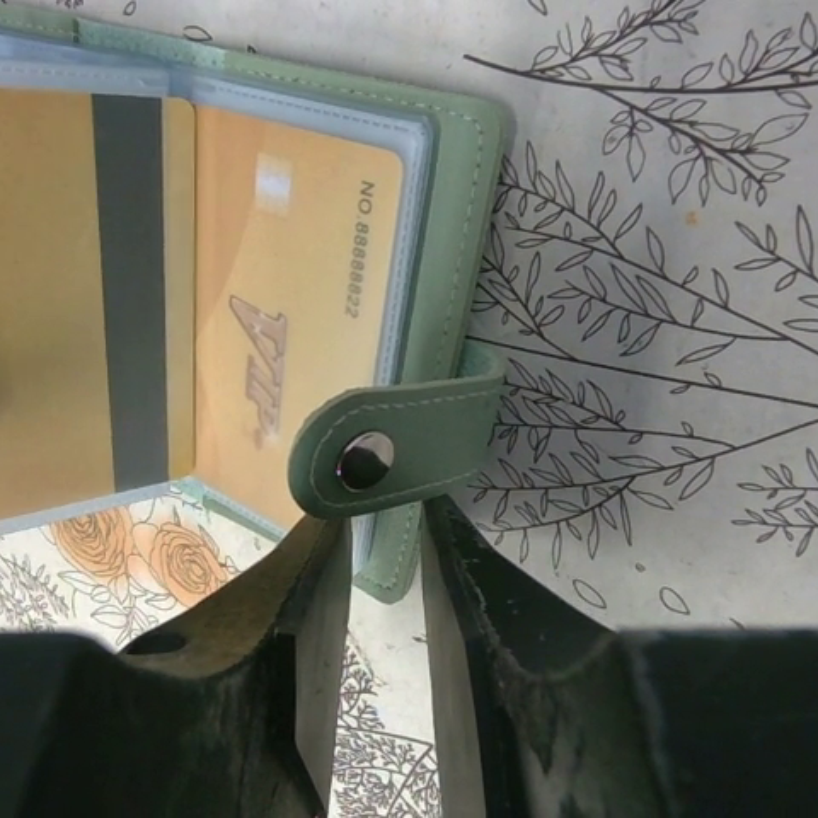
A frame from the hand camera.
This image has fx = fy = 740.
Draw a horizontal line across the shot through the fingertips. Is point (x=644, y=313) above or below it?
In the shot, point (x=644, y=313) is above the fingertips.

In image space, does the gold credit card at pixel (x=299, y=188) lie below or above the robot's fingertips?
In the frame, the gold credit card at pixel (x=299, y=188) is above the robot's fingertips.

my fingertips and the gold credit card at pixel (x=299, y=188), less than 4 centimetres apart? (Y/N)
N

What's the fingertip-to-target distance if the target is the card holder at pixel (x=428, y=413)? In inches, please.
That's about 1.6 inches.

